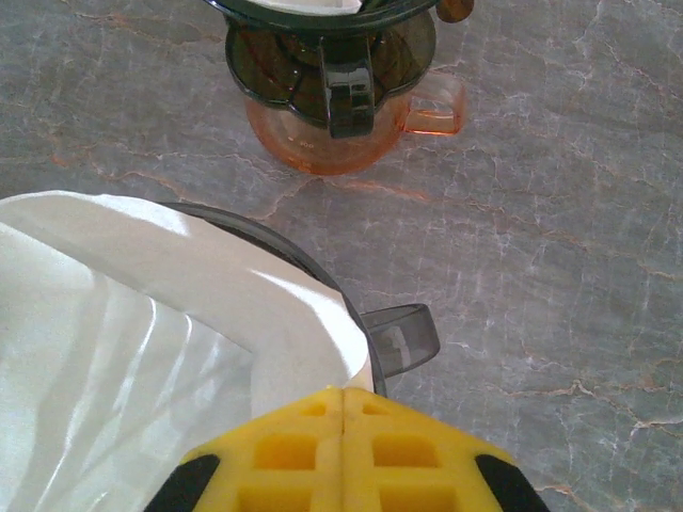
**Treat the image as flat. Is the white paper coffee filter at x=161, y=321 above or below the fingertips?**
Above.

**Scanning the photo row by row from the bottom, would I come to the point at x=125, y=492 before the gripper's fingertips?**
Yes.

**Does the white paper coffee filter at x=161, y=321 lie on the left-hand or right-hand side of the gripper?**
left

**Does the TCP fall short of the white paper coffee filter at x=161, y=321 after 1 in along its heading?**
Yes.

